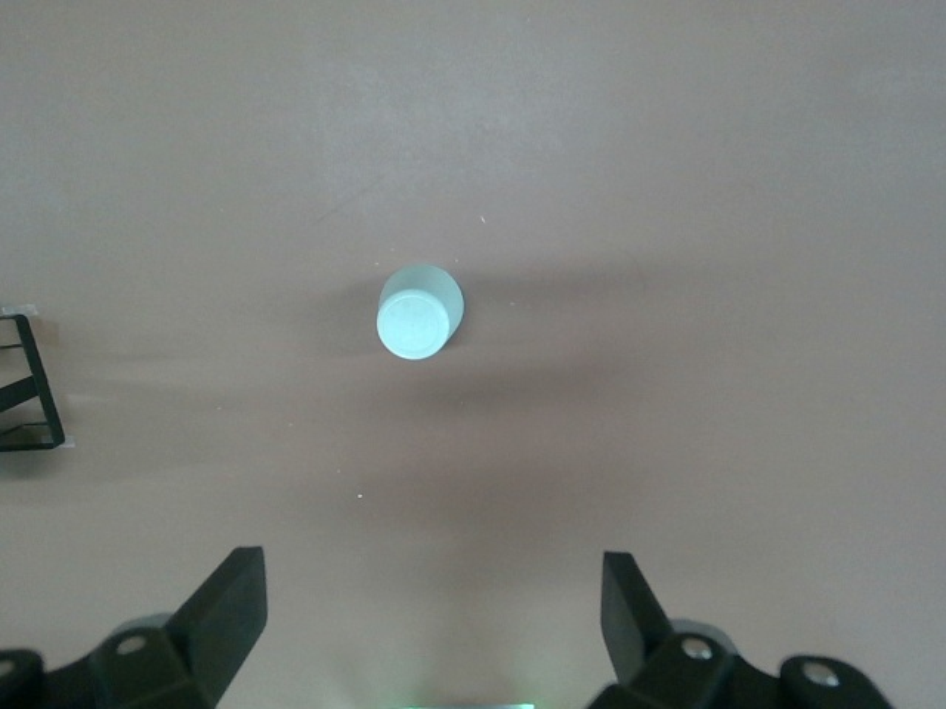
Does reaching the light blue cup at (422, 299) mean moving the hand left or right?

Left

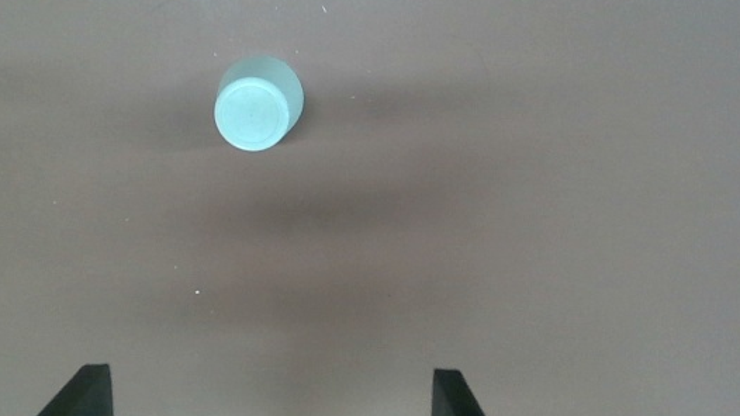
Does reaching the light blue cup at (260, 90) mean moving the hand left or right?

Left

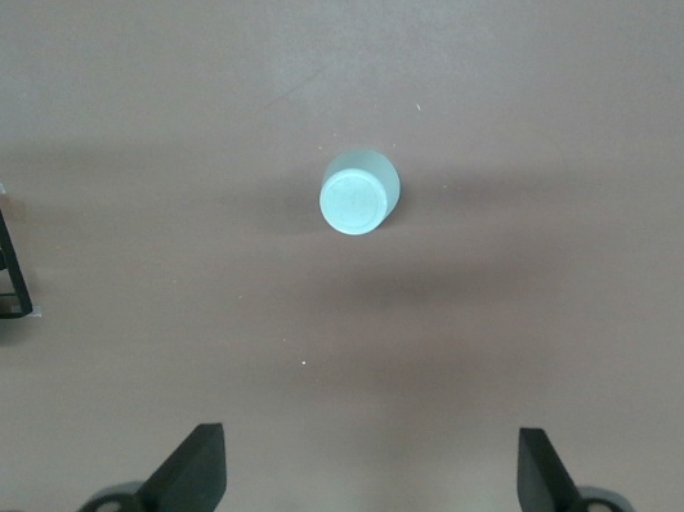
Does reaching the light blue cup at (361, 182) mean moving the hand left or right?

Left

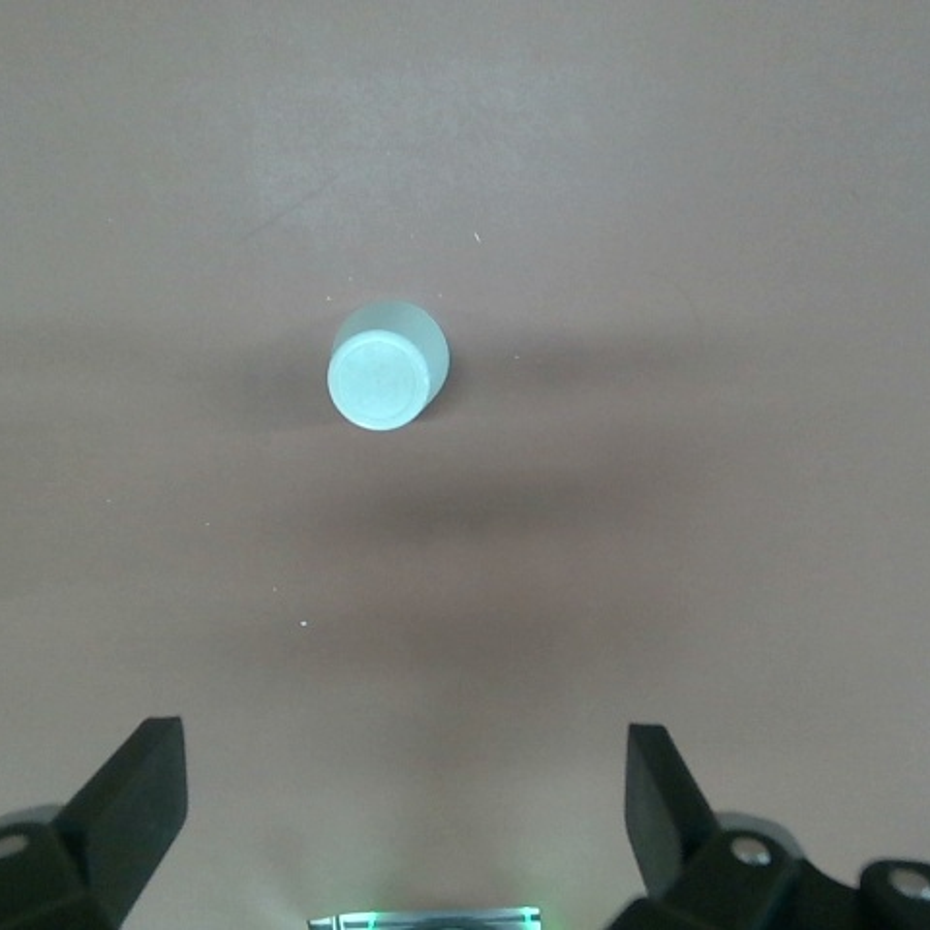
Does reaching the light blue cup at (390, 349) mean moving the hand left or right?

Left

